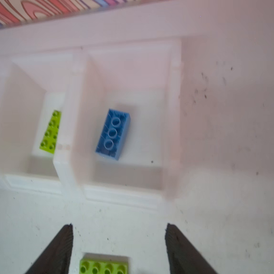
is the green brick at [104, 270] on the gripper's right side
Write 1 for yes and 0 for no.
0

Up-down offset from the TCP line to the green brick at [104, 270], per the wrist camera (millimeters)? Digits only. Positive means up.
-134

How far back from the lens is the green brick at [104, 270] (millimeters)? Digits only.
198

